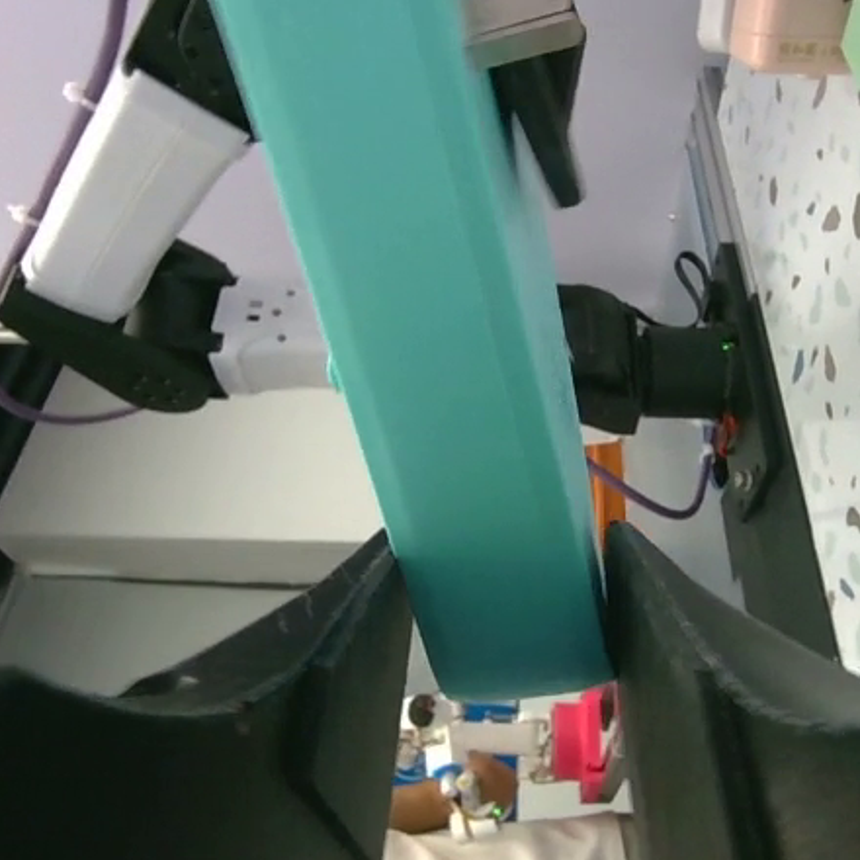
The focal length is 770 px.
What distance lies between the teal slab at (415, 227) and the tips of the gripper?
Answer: My estimate: 6.6 centimetres.
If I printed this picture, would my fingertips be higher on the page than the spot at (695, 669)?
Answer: Yes.
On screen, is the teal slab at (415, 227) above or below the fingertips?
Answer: In the image, the teal slab at (415, 227) is above the fingertips.
